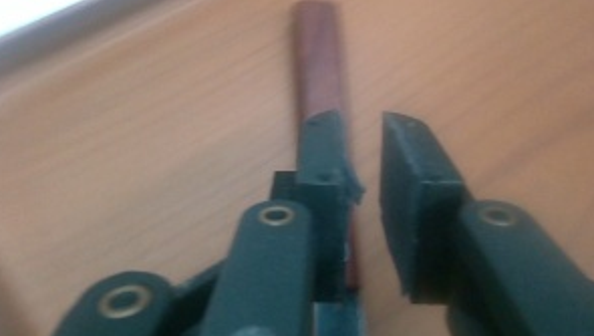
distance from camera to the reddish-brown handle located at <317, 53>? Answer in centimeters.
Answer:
Around 15.7 cm
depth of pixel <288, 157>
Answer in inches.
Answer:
Around 5.7 in
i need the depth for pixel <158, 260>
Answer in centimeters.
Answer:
Around 13.0 cm
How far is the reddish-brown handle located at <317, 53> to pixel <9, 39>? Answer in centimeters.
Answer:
Around 10.0 cm
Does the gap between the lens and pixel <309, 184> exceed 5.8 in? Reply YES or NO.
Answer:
NO
